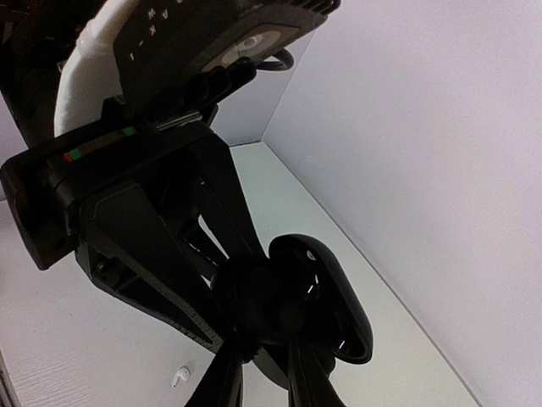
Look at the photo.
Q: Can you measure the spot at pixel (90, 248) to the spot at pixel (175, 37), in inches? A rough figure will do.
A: It's about 3 in.
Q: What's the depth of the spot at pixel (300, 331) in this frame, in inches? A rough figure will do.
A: Roughly 4 in from the viewpoint.
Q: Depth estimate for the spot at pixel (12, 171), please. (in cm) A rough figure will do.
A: 7 cm, roughly.
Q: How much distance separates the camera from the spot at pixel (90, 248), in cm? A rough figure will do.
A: Somewhere near 9 cm.
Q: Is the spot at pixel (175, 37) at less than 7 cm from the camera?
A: Yes
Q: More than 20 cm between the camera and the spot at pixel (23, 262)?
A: Yes
